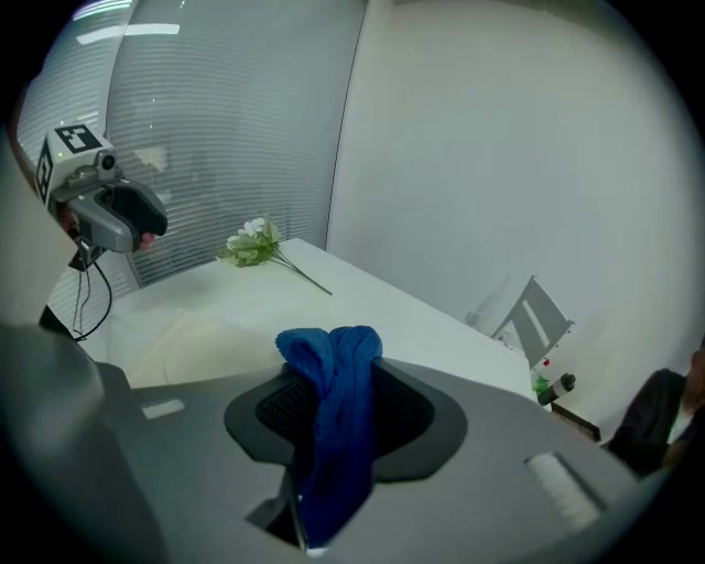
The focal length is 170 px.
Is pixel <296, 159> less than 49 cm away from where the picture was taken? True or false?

false

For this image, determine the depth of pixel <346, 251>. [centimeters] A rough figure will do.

115 cm

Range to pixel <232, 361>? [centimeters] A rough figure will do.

20 cm

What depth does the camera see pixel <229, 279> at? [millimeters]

347 mm

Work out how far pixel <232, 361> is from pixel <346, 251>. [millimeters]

1010 mm

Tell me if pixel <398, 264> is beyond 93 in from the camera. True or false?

false

